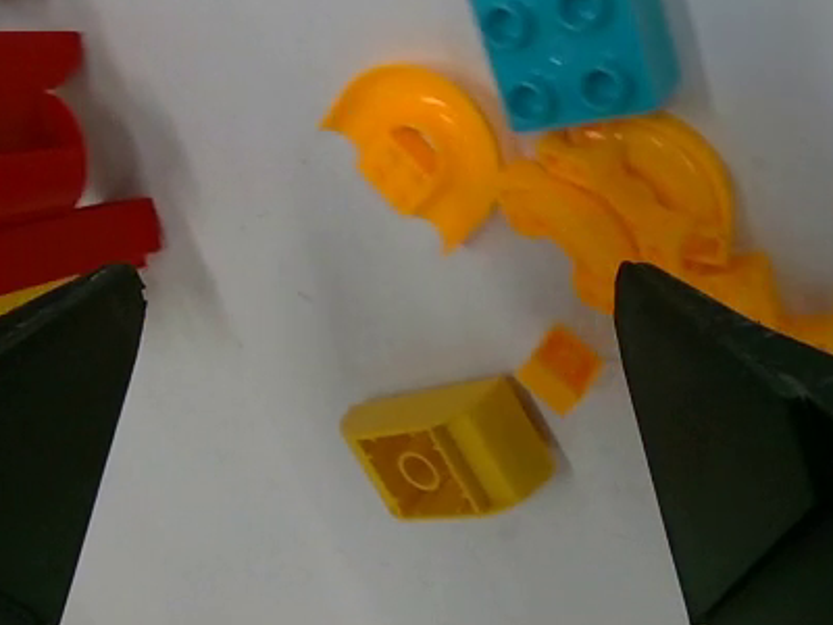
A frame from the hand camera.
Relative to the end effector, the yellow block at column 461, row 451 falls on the right.
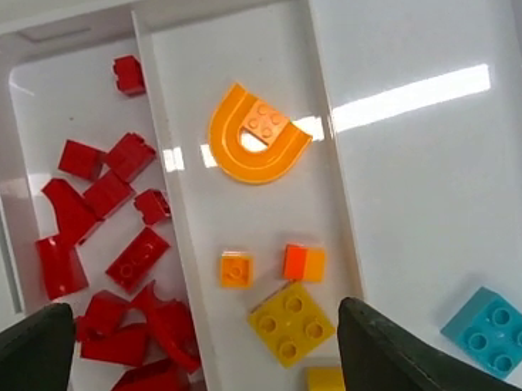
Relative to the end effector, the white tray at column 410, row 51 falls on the right.
